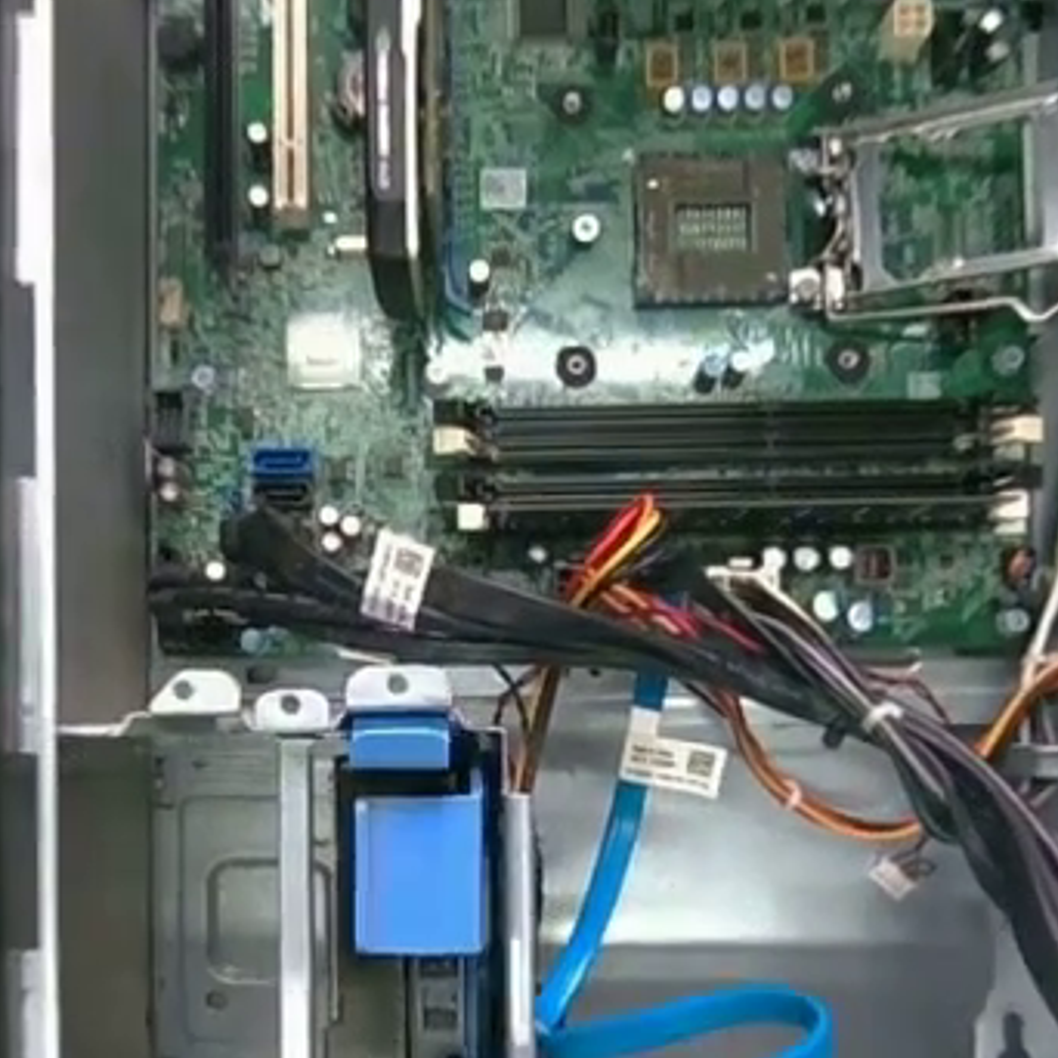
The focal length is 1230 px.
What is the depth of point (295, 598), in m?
0.289
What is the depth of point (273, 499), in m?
0.342
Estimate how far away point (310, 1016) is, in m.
0.208
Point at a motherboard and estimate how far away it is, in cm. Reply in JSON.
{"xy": [539, 236], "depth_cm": 34.4}
